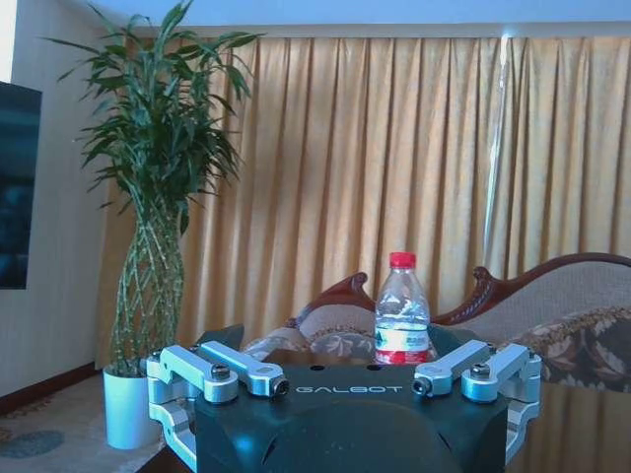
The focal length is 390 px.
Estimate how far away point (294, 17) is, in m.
2.170
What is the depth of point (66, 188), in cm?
231.9
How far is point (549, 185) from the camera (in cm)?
230.9
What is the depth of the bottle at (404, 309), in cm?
47.2
